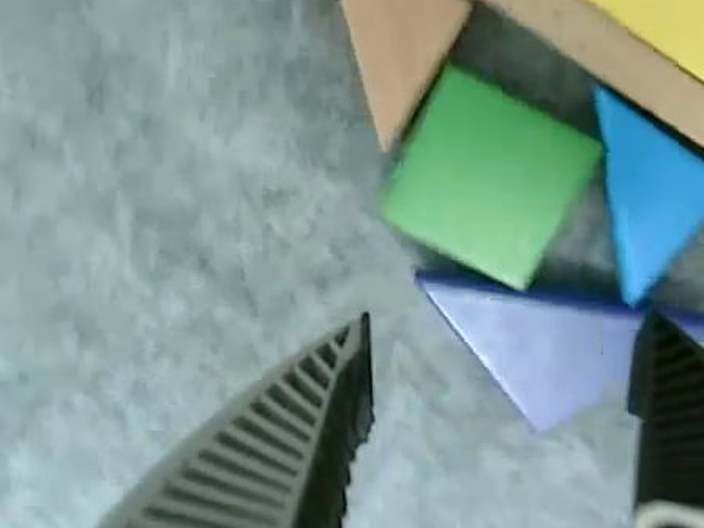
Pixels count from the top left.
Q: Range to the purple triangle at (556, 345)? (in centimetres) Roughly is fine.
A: ~16 cm.
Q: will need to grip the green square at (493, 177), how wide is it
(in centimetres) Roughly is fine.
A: ~4 cm.
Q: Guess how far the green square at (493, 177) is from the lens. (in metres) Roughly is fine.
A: ~0.14 m.
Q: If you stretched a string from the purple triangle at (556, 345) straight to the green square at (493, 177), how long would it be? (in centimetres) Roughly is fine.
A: ~4 cm.
